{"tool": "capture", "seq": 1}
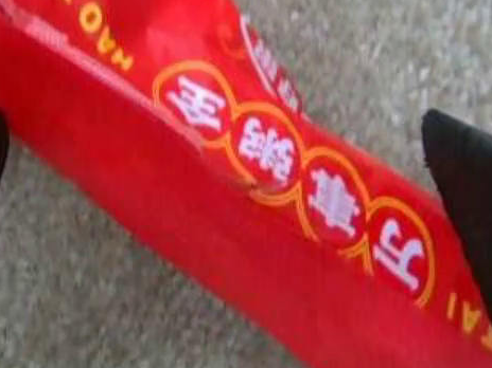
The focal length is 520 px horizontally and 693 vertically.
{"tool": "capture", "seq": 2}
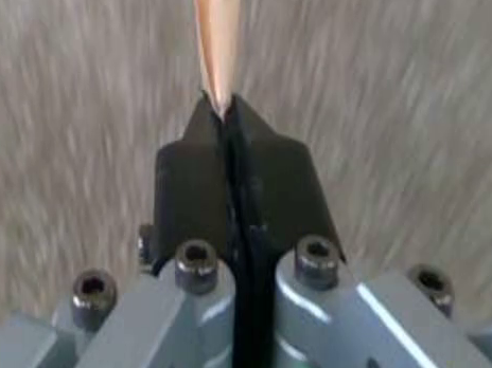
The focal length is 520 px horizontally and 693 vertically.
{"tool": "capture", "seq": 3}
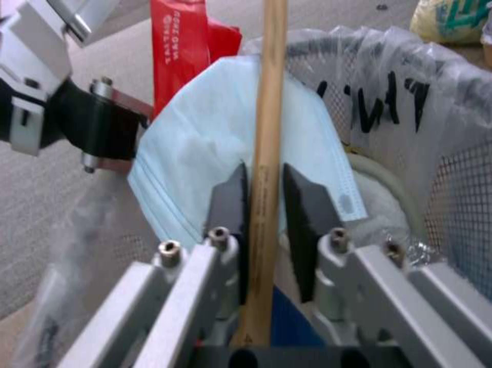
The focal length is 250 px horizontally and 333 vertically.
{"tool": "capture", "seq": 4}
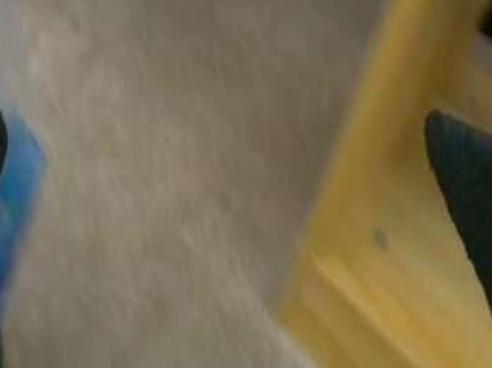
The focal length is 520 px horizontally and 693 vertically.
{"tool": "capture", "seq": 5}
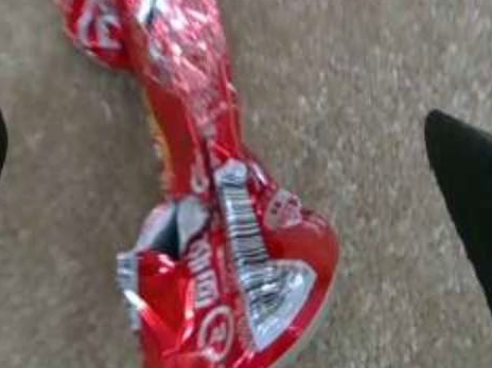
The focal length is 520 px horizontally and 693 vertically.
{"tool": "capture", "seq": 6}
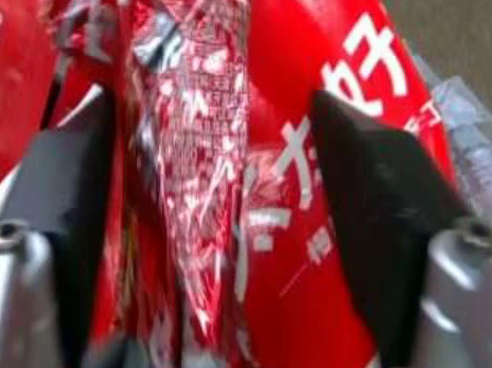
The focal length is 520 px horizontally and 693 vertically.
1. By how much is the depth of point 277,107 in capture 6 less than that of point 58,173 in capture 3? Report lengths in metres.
0.765
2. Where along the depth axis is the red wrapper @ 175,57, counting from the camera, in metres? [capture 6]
0.101
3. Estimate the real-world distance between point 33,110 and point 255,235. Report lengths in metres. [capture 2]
0.081
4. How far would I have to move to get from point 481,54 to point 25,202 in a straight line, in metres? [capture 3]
1.513
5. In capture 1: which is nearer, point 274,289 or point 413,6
point 274,289
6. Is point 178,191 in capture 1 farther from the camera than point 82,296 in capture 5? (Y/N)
N
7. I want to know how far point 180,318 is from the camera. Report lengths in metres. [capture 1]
0.139
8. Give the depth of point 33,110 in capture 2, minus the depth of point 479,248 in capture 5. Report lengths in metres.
0.032
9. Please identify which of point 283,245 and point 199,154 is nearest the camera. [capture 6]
point 199,154
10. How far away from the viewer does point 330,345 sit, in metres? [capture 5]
0.176
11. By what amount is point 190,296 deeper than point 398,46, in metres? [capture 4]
0.159
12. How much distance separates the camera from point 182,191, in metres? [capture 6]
0.099
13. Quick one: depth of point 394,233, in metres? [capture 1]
0.128
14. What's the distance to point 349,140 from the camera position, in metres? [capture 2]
0.152
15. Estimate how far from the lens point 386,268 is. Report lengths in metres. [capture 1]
0.129
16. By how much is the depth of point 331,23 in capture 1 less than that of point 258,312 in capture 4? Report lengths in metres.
0.379
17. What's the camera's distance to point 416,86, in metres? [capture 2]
0.153
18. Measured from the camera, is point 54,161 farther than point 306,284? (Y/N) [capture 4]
Y
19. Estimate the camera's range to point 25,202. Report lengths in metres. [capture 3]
0.842
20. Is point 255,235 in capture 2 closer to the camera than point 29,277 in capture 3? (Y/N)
Y
